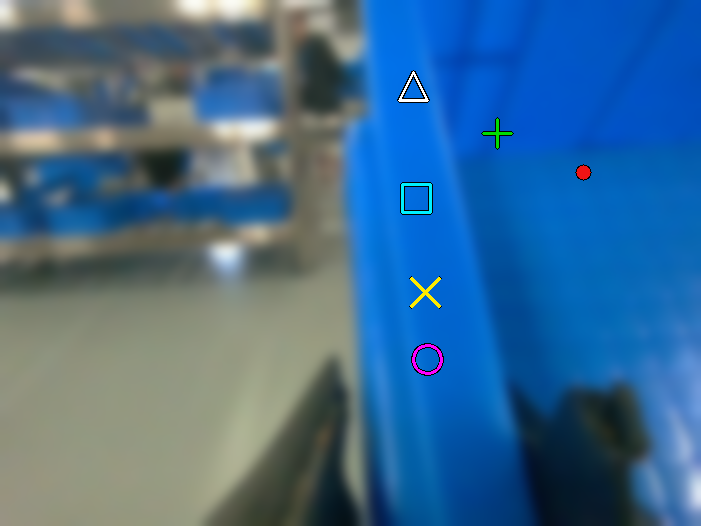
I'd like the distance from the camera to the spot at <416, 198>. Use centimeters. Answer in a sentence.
The depth of the spot at <416, 198> is 8.9 centimetres.
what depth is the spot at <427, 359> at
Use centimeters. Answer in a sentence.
The spot at <427, 359> has a depth from the camera of 7.5 centimetres.
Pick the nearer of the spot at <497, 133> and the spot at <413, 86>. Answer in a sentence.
For the spot at <497, 133> versus the spot at <413, 86>, closer to the camera is the spot at <413, 86>.
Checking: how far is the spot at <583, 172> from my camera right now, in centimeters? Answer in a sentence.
The depth of the spot at <583, 172> is 28.8 centimetres.
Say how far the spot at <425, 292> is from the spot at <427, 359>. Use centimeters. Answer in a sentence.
The real-world distance between the spot at <425, 292> and the spot at <427, 359> is approximately 1.2 centimetres.
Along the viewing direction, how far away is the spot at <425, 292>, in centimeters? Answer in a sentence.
The estimated depth of the spot at <425, 292> from the camera is 8.0 centimetres.
